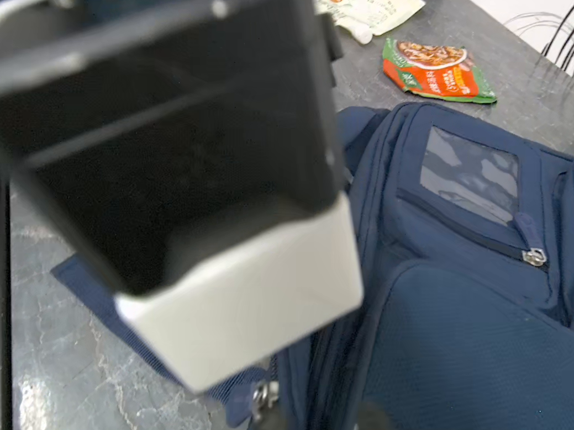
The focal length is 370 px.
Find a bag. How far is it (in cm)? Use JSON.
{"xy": [572, 346], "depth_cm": 18.9}
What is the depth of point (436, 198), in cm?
26.9
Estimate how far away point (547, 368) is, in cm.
17.9
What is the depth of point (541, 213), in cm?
28.0
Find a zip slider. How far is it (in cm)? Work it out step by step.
Location: (536, 256)
Edges: (523, 212), (536, 267)
Size in the image = sqrt((536 - 523)**2 + (267 - 212)**2) = 57 px
Physical size ~ 4.1 cm
Depth = focal length * physical size / size in the image = 370 * 4.1 / 57 = 26.6 cm
